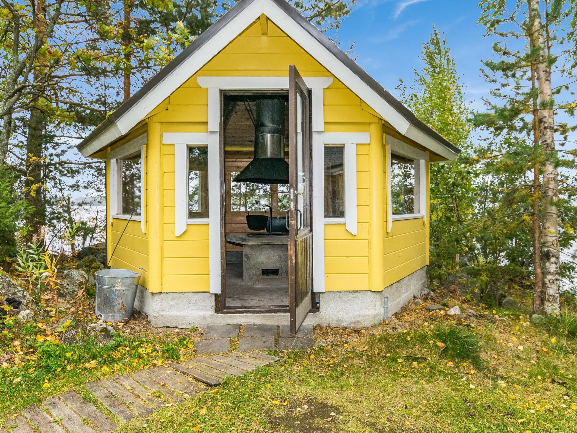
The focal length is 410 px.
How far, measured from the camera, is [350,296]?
462 centimetres

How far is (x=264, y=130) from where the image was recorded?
6.25 meters

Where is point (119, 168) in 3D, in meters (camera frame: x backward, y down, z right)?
(-5.79, -0.67, -2.36)

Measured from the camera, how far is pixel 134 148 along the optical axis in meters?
5.02

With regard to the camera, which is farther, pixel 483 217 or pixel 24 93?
pixel 24 93

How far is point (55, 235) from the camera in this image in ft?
29.7

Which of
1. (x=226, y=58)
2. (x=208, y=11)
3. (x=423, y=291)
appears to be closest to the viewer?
(x=226, y=58)

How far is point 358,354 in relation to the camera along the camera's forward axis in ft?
12.1

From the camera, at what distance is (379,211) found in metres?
4.59

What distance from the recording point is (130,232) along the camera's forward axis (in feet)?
17.5

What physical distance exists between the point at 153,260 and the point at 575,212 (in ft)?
16.7

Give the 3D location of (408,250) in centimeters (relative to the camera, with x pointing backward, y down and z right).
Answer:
(-559, 46, 162)

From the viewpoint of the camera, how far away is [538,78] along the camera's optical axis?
17.5 feet

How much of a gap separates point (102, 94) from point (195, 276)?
22.9ft

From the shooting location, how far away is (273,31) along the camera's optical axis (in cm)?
454

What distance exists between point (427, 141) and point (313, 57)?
1772 mm

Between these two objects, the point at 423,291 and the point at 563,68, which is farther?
the point at 423,291

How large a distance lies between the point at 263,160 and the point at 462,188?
11.2 feet

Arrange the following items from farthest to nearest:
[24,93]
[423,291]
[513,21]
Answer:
[24,93] > [423,291] > [513,21]

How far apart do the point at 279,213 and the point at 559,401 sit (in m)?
6.76

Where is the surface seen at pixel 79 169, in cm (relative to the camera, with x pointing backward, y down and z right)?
(-978, -111, -494)

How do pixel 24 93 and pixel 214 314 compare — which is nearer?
pixel 214 314

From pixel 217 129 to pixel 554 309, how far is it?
4.74 meters
